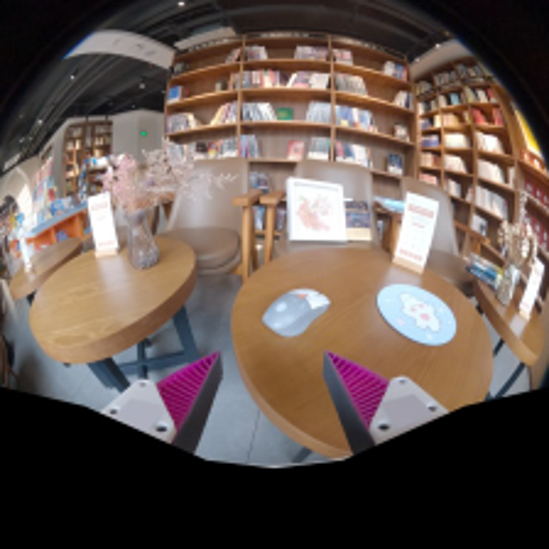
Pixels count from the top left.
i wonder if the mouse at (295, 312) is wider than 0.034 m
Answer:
yes
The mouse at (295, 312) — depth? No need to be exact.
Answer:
about 0.32 m
